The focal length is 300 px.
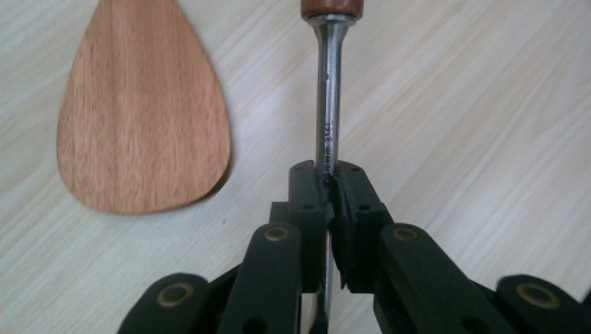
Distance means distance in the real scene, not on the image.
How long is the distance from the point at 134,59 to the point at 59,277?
0.106m

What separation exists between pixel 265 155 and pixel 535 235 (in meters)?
0.146

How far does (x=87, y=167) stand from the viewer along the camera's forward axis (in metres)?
0.134

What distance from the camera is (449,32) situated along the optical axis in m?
0.168

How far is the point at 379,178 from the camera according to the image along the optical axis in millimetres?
153

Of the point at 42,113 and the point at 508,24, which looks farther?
the point at 508,24

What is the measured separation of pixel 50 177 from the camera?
0.139m

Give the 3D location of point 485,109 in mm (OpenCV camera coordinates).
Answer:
(103, -32, 164)

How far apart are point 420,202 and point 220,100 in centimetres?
11.1

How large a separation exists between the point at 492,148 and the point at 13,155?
9.35 inches

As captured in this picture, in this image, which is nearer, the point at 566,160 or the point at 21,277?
the point at 21,277

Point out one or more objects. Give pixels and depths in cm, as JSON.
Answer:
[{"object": "spoon", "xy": [328, 105], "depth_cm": 9.0}, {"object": "spatula", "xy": [142, 113], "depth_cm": 14.0}]

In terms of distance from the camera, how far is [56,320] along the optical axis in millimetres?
132

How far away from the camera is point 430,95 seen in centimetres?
16.2

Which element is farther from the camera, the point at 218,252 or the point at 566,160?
the point at 566,160

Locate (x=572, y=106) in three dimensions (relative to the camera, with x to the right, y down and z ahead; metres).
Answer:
(0.155, -0.034, 0.168)

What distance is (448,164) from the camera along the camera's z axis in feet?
0.515

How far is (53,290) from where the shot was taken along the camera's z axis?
133 mm
